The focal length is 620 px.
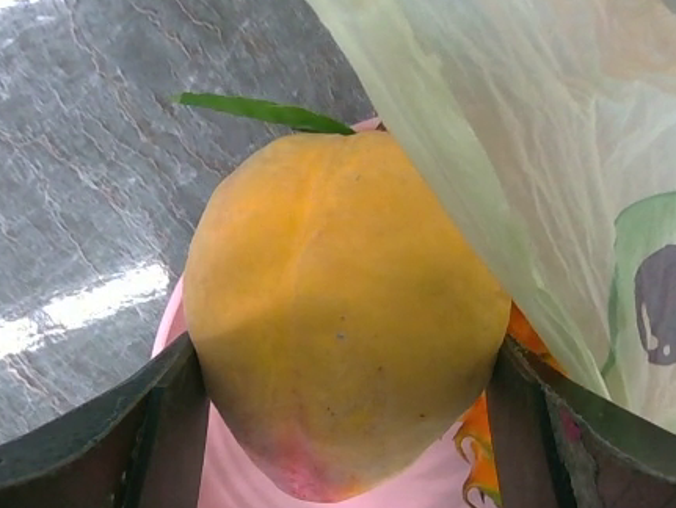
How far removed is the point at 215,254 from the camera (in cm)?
11.8

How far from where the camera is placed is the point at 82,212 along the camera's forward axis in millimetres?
197

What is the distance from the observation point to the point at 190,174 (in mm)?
199

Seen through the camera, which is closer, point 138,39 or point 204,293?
point 204,293

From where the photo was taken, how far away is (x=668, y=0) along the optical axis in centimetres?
20.7

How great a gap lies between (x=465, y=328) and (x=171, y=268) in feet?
0.39

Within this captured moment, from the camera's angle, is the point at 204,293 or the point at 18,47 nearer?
the point at 204,293

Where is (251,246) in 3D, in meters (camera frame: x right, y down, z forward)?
(-0.016, -0.001, 0.113)

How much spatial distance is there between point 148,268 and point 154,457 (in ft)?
0.44

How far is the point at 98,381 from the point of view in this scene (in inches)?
8.36

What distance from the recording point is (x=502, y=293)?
121mm

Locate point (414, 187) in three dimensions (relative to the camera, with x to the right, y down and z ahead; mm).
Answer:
(14, -12, 114)

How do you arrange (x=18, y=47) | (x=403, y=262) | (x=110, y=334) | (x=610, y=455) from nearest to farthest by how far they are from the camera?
(x=610, y=455) → (x=403, y=262) → (x=18, y=47) → (x=110, y=334)

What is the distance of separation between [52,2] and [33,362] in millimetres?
115

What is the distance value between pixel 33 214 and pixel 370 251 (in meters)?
0.13

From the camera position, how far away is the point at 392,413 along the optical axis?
0.374 ft

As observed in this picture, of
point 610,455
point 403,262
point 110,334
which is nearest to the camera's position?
point 610,455

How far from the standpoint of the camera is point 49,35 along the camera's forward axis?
18.2 centimetres

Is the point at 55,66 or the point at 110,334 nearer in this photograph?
the point at 55,66

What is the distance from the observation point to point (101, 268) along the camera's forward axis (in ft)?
0.67

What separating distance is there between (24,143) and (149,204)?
0.133ft

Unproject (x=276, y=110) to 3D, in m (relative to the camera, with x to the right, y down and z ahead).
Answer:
(-0.019, -0.045, 0.195)

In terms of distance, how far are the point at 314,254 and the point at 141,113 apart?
4.31 inches
